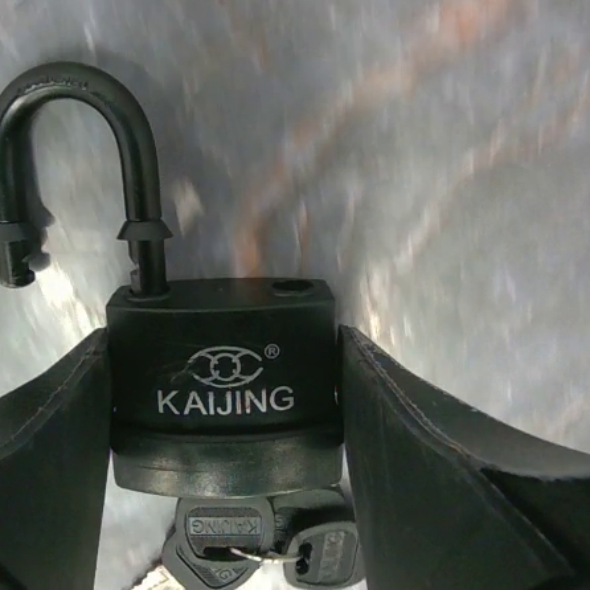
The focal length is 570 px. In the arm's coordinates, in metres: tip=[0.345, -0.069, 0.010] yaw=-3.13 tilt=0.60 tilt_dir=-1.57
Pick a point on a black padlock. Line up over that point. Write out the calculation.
Black padlock: pixel (224, 351)
Spot straight below the gripper: (231, 340)
Gap right in the picture ≈ -0.001 m
Gap up in the picture ≈ 0.005 m
Picture right, in the arm's axes = (cos(yaw), sin(yaw)) = (cos(-3.13), sin(-3.13)) = (-1.000, -0.012)
Picture up, in the arm's axes = (-sin(yaw), cos(yaw)) = (0.012, -1.000)
Move = gap right × picture right + gap up × picture up = -0.001 × (-1.000, -0.012) + 0.005 × (0.012, -1.000) = (0.001, -0.005) m
Target = tip + move = (0.345, -0.069) + (0.001, -0.005) = (0.346, -0.074) m
Distance to move = √(0.001² + (-0.005)²) = 0.005 m
Lined up to begin with (within 0.02 m)? 0.005 < 0.02, so yes
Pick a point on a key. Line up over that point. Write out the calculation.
Key: pixel (220, 524)
Spot straight below the gripper: (231, 340)
Gap right in the picture ≈ -0.004 m
Gap up in the picture ≈ -0.052 m
Picture right, in the arm's axes = (cos(yaw), sin(yaw)) = (cos(-3.13), sin(-3.13)) = (-1.000, -0.012)
Picture up, in the arm's axes = (-sin(yaw), cos(yaw)) = (0.012, -1.000)
Move = gap right × picture right + gap up × picture up = -0.004 × (-1.000, -0.012) + (-0.052) × (0.012, -1.000) = (0.003, 0.052) m
Target = tip + move = (0.345, -0.069) + (0.003, 0.052) = (0.348, -0.017) m
Distance to move = √(0.003² + 0.052²) = 0.052 m
Lined up to begin with (within 0.02 m)? 0.052 ≥ 0.02, so no
